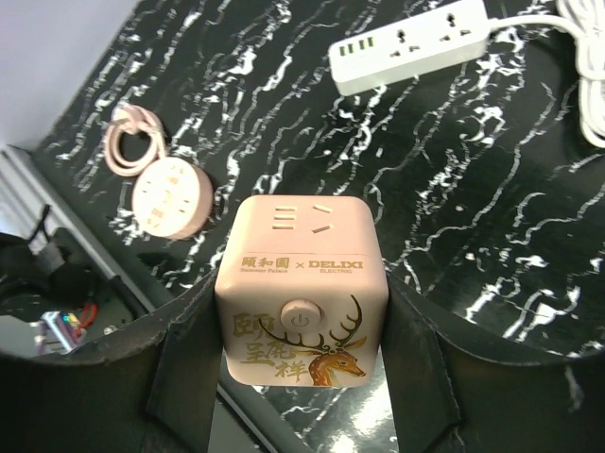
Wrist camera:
Prompt: Please tell me the depth of the surface at (457, 17) as seen from the camera. No need to be exact. Use a full sentence.
Response: The surface at (457, 17) is at a depth of 37 cm.

Prompt: Next: the surface at (42, 109) or the surface at (42, 220), which is closer to the camera? Use a full sentence.
Response: In this photo, of the surface at (42, 109) and the surface at (42, 220), the one closer to the camera is the surface at (42, 220).

Prompt: Is the camera closer to the surface at (85, 121) than to the surface at (216, 258)? (yes/no)
Response: No.

Prompt: Give me the range from the camera to the surface at (432, 99). No need to be exact. Use a full sentence.
Response: The surface at (432, 99) has a depth from the camera of 39 cm.

Prompt: Tell me the distance from the viewpoint to the surface at (316, 90). No need to be exact. Use a full sentence.
Response: The camera sees the surface at (316, 90) at a depth of 44 cm.

Prompt: What is the direct line distance between the surface at (85, 121) and the surface at (432, 99)? No need to be exact. Use a full sentence.
Response: The 3D distance between the surface at (85, 121) and the surface at (432, 99) comes to 50 cm.

